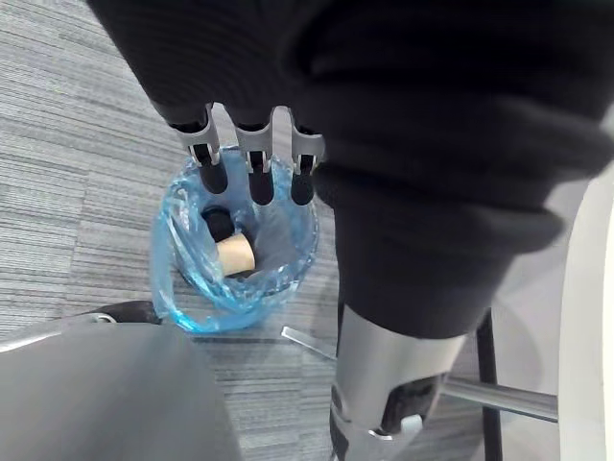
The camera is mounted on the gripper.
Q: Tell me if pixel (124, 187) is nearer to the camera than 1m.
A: Yes
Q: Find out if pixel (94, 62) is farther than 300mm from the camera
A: Yes
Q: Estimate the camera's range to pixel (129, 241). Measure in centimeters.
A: Pixel (129, 241) sits about 53.3cm away.
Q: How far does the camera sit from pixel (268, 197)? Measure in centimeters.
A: Approximately 20.7cm.
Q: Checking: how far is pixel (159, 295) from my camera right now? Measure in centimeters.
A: It's 40.0cm away.
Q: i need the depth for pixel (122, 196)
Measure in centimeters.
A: Maybe 54.1cm.
